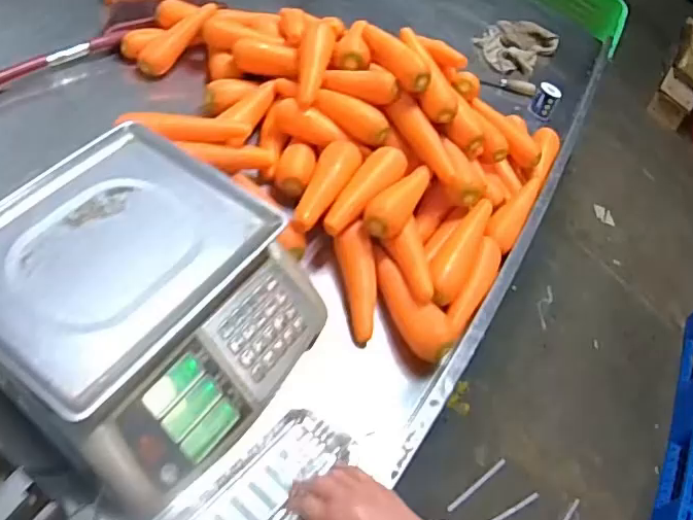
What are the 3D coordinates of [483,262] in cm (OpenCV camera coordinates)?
(19.3, 0.2, 87.1)

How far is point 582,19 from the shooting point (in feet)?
6.356

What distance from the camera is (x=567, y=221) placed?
248.7 cm

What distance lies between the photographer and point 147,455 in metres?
0.536

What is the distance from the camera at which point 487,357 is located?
1.922 meters

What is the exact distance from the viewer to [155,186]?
26.82 inches

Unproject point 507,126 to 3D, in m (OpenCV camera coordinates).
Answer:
(0.289, -0.229, 1.068)

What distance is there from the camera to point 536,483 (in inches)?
64.62

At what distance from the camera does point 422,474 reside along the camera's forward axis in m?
1.559

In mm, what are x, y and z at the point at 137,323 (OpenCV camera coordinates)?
(-193, 58, 563)

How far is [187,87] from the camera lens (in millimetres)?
1030

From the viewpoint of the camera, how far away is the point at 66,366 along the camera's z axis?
505 millimetres
